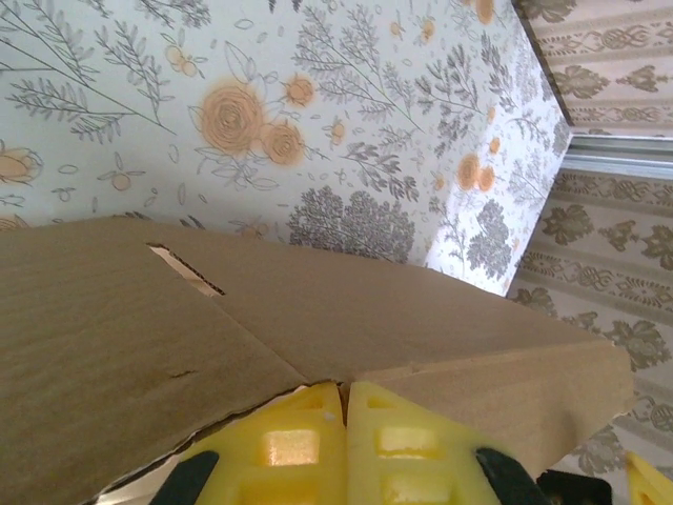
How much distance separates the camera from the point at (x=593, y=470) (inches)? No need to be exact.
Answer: Around 20 inches
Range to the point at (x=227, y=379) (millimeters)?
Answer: Around 98 millimeters
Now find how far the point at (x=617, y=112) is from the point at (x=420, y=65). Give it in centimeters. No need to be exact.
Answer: Around 35 centimeters
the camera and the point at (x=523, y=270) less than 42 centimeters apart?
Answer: No
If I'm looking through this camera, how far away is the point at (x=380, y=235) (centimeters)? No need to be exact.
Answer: Around 38 centimeters
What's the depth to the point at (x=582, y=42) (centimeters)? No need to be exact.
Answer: Around 46 centimeters
